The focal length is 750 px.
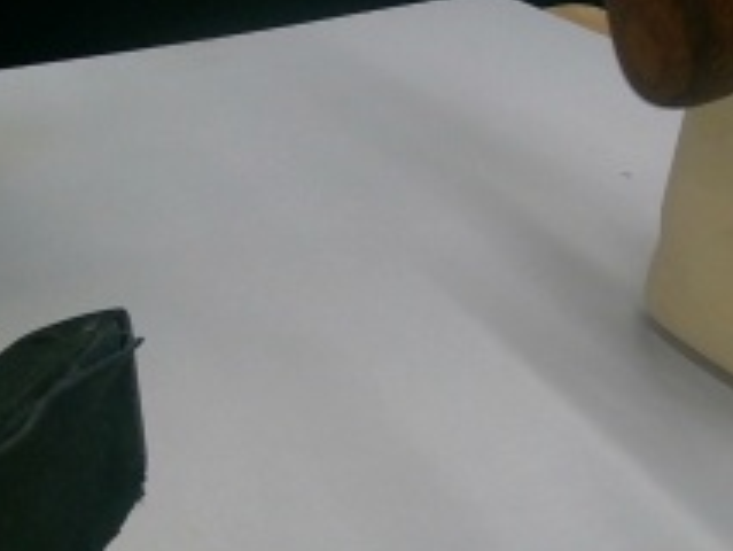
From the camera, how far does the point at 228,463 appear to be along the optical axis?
0.223 m

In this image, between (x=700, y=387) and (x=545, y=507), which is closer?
(x=545, y=507)

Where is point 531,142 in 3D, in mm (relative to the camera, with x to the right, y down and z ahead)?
(88, -70, 394)

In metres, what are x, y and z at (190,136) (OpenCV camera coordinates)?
(-0.092, -0.074, 0.404)

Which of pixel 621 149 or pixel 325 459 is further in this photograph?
pixel 621 149

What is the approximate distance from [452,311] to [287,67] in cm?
26.4

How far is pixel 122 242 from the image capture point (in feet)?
1.055

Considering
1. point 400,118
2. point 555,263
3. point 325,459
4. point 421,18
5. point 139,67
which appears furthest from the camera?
point 421,18

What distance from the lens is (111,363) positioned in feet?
0.272

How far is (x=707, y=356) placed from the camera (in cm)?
24.3

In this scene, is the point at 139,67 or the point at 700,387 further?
the point at 139,67

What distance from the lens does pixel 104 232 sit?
1.077 feet

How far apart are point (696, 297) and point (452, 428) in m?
0.091

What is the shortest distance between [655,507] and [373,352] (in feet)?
0.343

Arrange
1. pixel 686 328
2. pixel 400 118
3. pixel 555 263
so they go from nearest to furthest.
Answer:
pixel 686 328 < pixel 555 263 < pixel 400 118

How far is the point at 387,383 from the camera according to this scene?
248 mm

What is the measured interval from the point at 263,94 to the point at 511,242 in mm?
203

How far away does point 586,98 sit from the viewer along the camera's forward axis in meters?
0.443

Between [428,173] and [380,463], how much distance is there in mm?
182

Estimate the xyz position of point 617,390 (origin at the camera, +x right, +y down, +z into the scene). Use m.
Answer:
(0.083, 0.038, 0.242)

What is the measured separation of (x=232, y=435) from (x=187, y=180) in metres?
0.169

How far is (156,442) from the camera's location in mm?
231

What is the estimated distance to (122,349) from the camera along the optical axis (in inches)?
3.36
